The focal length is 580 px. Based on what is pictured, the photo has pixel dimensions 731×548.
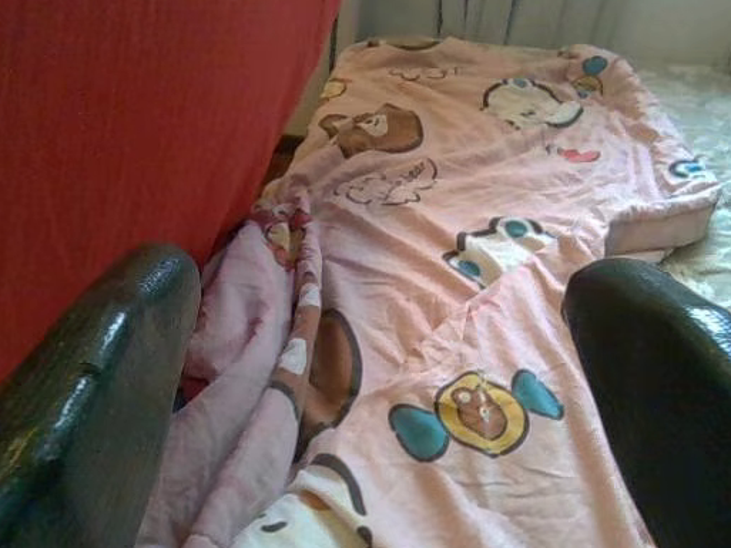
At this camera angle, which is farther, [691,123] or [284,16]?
[691,123]

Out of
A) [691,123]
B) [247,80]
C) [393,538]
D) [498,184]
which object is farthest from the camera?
[691,123]

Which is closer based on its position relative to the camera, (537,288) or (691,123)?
(537,288)

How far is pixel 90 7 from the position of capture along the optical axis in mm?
216

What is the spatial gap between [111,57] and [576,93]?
1052 mm

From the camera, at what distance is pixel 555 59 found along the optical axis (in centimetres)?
120.1

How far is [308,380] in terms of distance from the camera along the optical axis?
0.531 m

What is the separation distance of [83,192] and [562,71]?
1.109 metres

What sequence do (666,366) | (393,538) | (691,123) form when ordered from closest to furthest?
(666,366) < (393,538) < (691,123)

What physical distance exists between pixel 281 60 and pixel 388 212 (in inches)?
11.66

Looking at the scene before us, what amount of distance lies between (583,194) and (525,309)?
333mm

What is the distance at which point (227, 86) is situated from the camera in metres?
0.398

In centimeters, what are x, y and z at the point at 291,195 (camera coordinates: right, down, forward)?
(-10.4, -10.8, 78.2)

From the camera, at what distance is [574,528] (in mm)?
416

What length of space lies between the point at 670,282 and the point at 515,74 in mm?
1168

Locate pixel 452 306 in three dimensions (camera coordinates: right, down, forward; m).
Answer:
(0.088, 0.033, 0.595)

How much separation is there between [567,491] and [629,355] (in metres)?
0.397

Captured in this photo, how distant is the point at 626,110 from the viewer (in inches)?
41.71

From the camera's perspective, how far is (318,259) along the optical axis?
64.7cm

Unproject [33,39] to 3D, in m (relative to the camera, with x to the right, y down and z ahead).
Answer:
(-0.118, -0.084, 0.193)

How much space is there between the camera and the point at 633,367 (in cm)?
8.3

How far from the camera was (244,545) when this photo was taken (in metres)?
0.338

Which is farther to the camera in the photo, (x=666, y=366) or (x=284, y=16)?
(x=284, y=16)
